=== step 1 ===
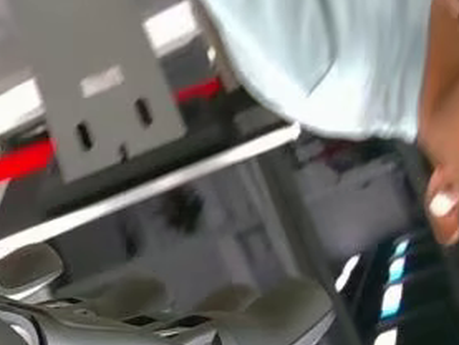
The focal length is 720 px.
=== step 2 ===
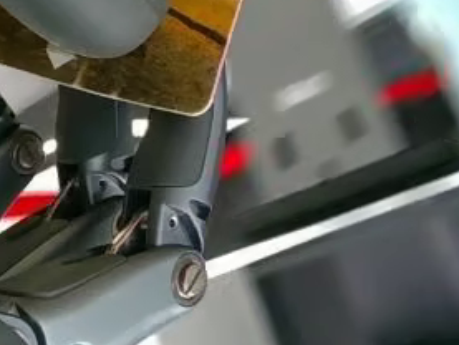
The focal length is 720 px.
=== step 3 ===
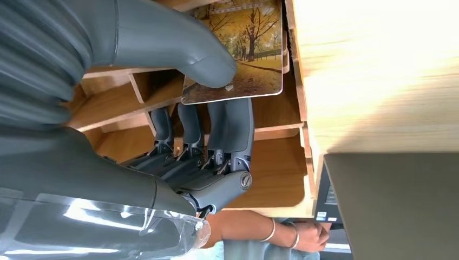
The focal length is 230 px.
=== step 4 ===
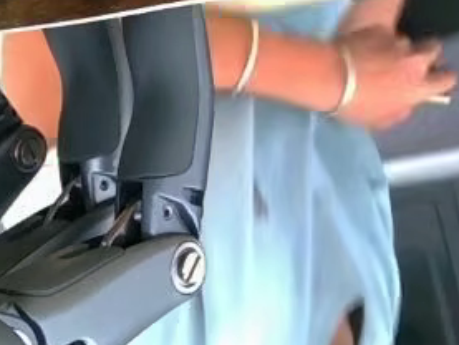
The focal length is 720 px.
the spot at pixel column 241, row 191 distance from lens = 0.61 metres
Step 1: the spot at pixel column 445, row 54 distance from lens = 0.65 metres
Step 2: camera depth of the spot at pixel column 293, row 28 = 1.07 metres
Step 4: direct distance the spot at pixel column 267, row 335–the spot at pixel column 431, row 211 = 3.29 metres
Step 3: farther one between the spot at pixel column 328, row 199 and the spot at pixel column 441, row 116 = The spot at pixel column 328, row 199
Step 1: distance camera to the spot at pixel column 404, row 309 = 3.52 metres
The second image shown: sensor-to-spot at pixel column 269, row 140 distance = 1.06 metres
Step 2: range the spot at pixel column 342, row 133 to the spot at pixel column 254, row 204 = 0.16 metres
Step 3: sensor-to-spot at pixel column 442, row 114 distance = 0.25 metres
